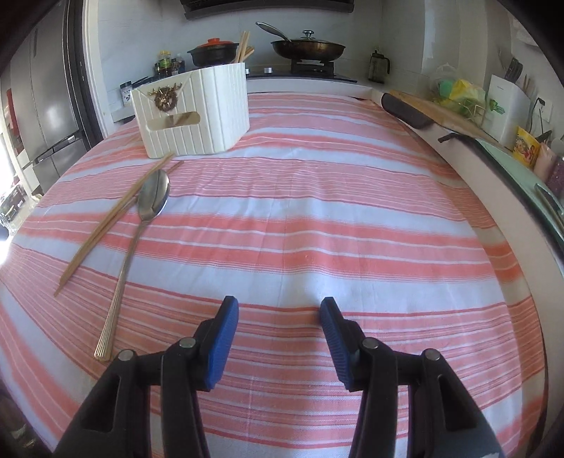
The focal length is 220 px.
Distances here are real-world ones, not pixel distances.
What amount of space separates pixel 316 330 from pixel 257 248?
0.075 meters

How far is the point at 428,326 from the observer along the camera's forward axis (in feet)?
0.373

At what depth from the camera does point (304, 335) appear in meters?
0.118

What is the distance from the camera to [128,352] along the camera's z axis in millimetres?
62

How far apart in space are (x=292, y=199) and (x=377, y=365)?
0.165 m

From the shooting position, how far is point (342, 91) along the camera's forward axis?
56.2cm

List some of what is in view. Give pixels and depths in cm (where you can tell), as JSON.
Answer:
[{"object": "steel fridge", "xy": [38, 105]}, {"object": "pink-and-white striped cloth", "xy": [317, 218], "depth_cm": 18.2}]

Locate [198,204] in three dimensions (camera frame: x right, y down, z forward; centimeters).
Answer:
(-7.8, -3.8, 20.1)

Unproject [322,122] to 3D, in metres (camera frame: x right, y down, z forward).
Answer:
(0.083, -0.227, 0.352)

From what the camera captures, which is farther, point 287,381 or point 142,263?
point 142,263

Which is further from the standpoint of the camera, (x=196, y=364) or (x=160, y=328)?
(x=160, y=328)

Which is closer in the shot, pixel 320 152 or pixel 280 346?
pixel 280 346

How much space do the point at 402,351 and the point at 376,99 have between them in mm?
705

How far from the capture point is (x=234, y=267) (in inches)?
6.02

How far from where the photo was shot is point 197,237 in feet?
0.564

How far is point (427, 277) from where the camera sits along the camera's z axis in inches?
5.49

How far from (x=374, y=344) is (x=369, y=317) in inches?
2.20

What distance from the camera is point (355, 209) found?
0.624ft
